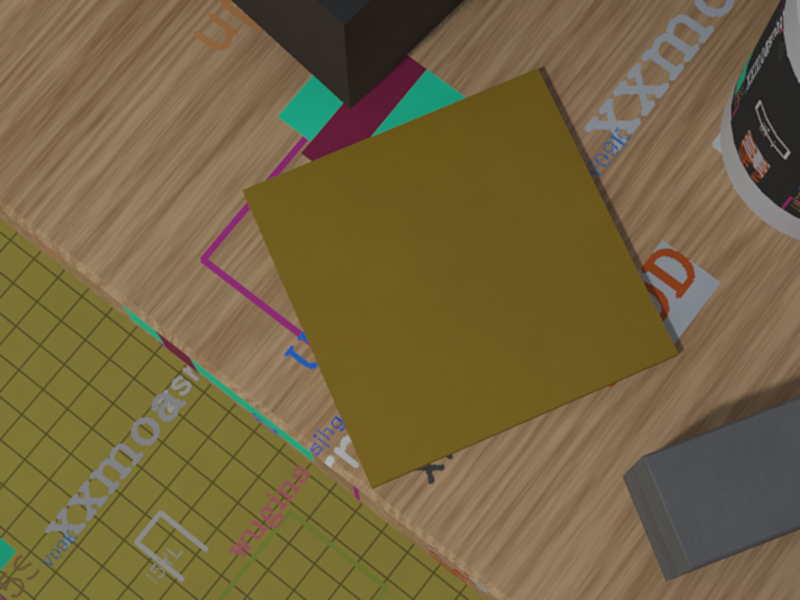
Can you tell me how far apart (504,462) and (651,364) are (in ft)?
0.157

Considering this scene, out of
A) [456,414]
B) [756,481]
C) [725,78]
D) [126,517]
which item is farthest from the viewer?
[126,517]

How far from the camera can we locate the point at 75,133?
44.8 centimetres

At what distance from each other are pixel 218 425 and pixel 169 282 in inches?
24.27

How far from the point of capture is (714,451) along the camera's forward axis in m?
0.389

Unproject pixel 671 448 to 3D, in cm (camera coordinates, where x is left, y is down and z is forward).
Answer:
(-6.7, 3.6, 38.9)

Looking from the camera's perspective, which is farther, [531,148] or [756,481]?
[531,148]

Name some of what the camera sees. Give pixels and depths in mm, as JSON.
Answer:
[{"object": "tile", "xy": [457, 277], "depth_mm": 434}]

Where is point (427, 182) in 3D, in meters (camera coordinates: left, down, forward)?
(-0.008, -0.033, 0.441)

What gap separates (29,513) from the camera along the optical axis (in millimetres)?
1030

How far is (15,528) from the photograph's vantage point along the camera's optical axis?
1.028 metres

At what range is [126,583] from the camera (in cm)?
101.9

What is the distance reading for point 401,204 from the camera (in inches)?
17.30

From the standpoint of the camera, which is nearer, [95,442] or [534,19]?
[534,19]

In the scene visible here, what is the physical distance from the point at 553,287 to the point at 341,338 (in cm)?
6.0

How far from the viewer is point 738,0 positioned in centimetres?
45.8

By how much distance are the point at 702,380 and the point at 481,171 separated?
84mm

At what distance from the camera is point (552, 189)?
1.445ft
